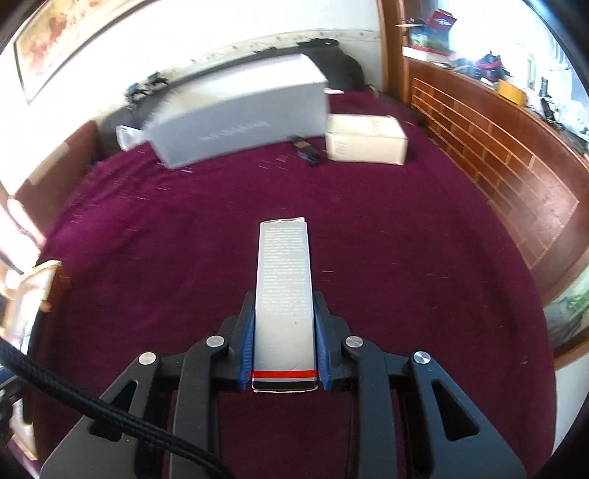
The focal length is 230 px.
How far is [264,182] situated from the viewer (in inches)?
11.23

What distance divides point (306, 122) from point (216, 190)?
0.168 m

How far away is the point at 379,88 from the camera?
1.208 m

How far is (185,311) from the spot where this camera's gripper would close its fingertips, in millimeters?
110

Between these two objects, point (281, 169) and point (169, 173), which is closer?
point (281, 169)

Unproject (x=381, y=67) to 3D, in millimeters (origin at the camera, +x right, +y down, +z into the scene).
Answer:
(676, -1203, 1113)

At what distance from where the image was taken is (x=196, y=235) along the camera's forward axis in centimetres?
24.7

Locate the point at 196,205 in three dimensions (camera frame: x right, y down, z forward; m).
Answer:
(-0.114, -0.049, 0.282)

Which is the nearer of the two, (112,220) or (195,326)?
(195,326)

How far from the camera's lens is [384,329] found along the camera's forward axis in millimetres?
149

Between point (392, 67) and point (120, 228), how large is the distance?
1.521 metres

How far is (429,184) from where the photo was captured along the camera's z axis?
235 millimetres

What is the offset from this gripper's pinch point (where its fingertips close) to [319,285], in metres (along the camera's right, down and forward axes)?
(0.029, -0.001, 0.054)

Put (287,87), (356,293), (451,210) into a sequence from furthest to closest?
(287,87)
(451,210)
(356,293)

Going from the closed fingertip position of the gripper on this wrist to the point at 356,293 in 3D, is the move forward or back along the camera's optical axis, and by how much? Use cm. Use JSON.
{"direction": "forward", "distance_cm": 4.3}

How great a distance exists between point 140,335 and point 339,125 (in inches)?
13.51

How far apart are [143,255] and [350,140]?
29.8cm

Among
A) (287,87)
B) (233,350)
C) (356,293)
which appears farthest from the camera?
(287,87)

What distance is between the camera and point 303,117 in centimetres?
30.0

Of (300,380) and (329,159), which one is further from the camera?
(329,159)

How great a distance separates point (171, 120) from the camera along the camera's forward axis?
0.274 metres

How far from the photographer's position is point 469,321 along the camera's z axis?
0.131 meters

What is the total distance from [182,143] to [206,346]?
13.36 inches

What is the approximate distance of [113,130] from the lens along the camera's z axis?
1072mm

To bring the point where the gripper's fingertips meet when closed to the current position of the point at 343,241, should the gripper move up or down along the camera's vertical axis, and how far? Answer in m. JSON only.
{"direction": "up", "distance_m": 0.038}

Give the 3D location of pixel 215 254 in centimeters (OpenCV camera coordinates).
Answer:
(-6.8, 1.1, 22.4)

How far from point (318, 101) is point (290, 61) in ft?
0.609
